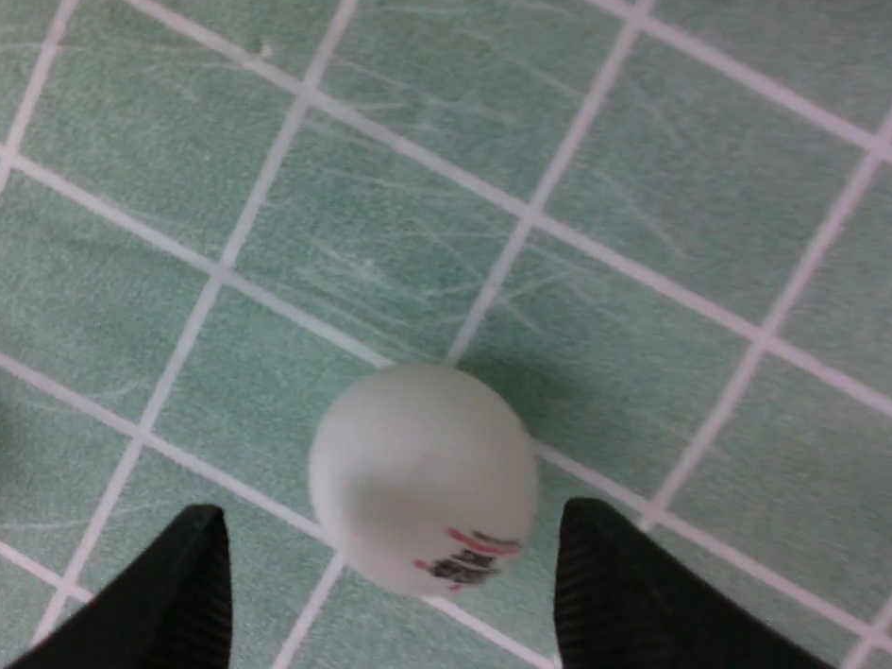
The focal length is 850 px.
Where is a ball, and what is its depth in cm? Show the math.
Position in the image: (424, 481)
Edges: (366, 378), (483, 582)
Size in the image = √((483 - 366)² + (582 - 378)²) = 235 px
True size ≈ 4.0 cm
Distance = focal length · true size / size in the image = 850 · 4.0 / 235 = 14.5 cm
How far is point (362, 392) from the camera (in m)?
0.151
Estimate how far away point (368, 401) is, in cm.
14.8
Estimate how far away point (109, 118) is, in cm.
17.1
